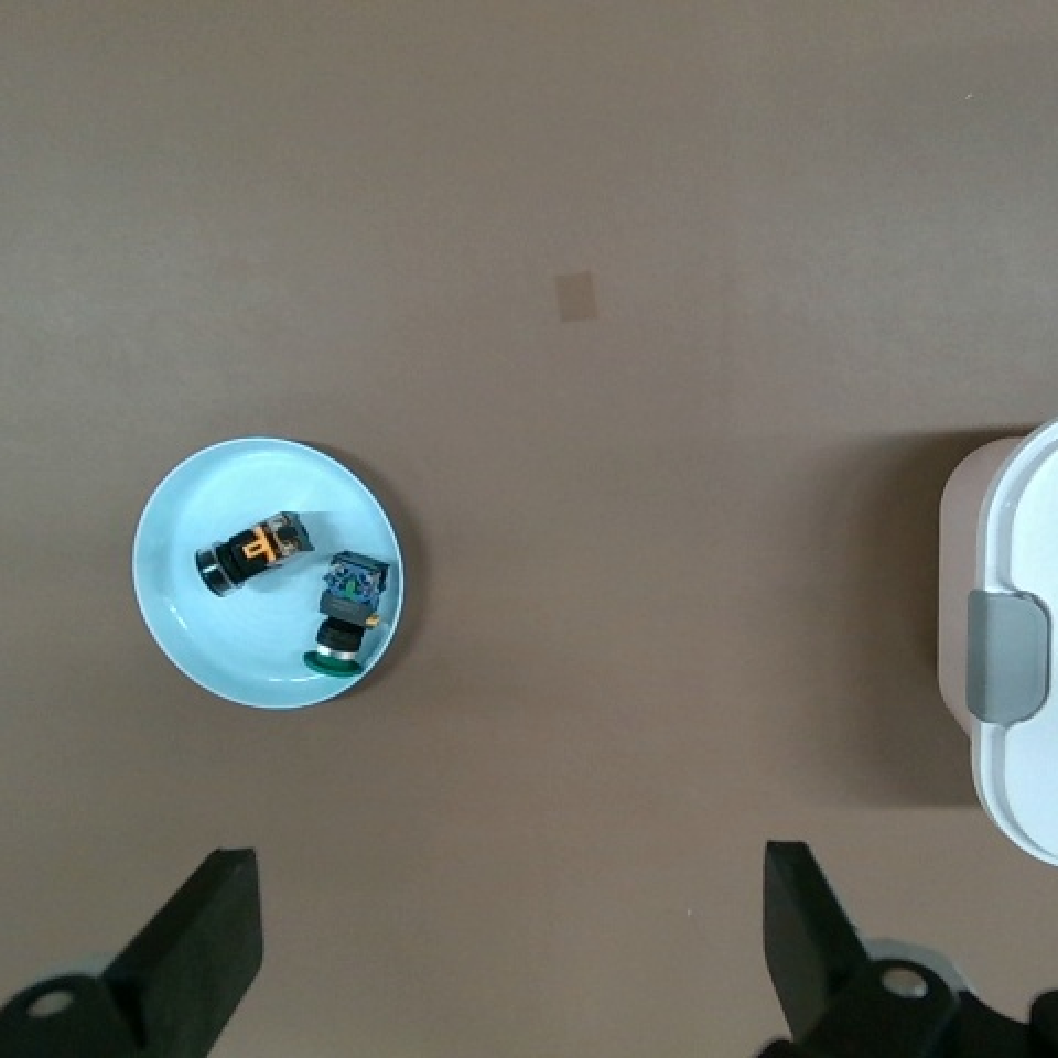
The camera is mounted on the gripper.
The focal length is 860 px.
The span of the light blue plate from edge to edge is 0.184 m.
